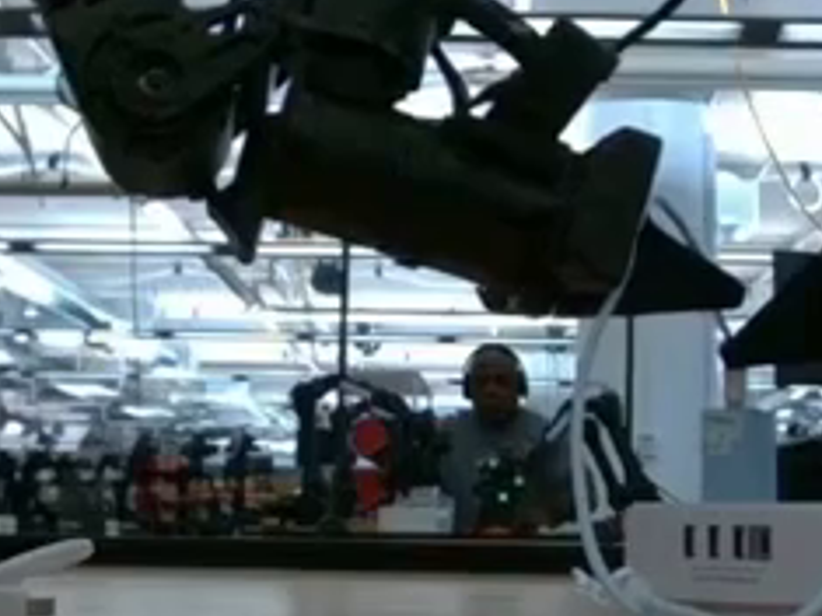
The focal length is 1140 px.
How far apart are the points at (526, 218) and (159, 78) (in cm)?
14.6
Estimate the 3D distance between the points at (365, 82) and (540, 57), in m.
0.073
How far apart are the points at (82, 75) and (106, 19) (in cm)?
2.3
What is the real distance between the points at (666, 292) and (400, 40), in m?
0.146
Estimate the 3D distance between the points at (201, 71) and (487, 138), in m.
0.113
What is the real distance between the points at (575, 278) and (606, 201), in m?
0.028
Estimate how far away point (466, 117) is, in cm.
44.7
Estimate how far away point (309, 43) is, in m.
0.453
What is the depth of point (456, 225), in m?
0.447
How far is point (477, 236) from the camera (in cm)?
44.9
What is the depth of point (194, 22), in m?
0.420
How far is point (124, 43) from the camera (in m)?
0.412
